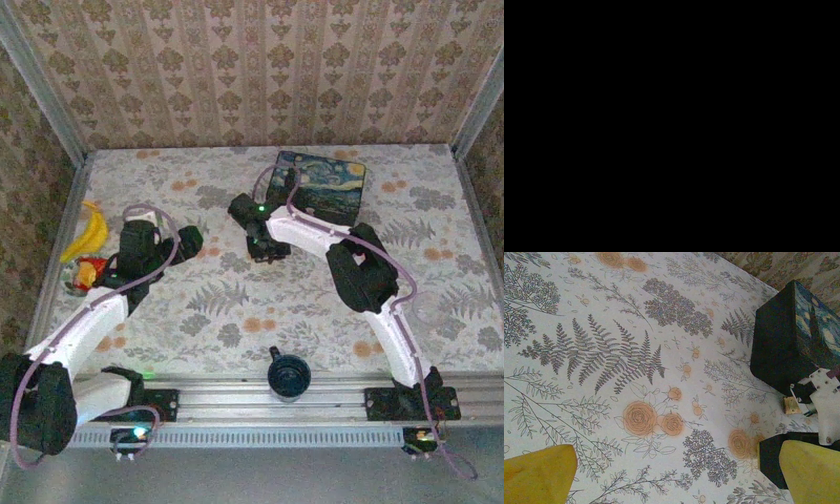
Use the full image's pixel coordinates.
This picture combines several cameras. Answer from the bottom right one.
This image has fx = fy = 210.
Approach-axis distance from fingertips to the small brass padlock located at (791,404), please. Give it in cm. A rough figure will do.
Approximately 22 cm

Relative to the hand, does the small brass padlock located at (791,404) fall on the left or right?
Right

